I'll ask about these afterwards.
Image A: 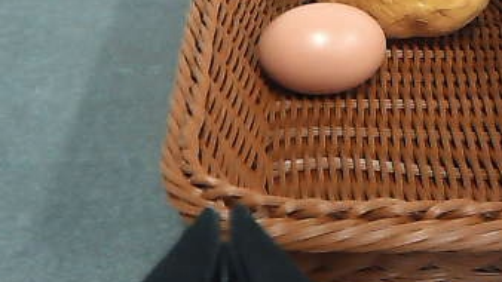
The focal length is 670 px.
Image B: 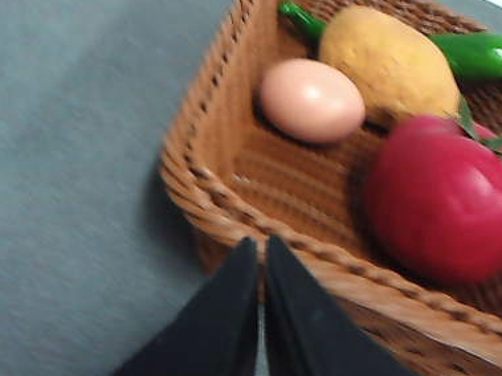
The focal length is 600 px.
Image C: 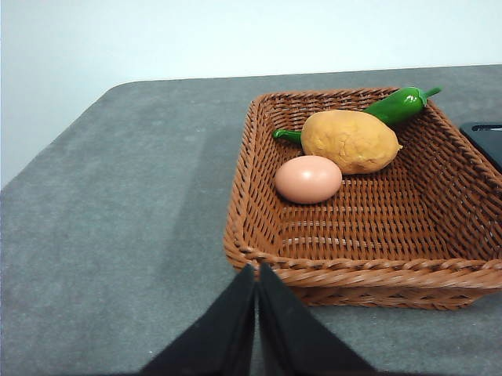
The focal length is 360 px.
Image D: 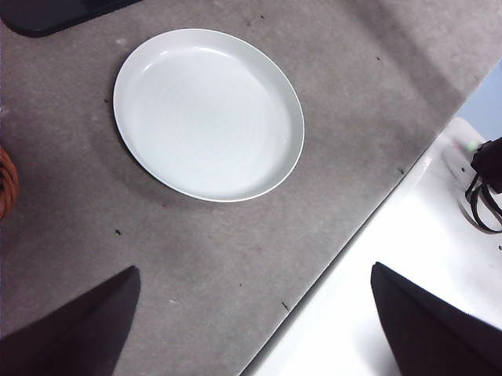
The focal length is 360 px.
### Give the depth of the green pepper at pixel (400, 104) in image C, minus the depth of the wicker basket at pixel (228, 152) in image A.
113 mm

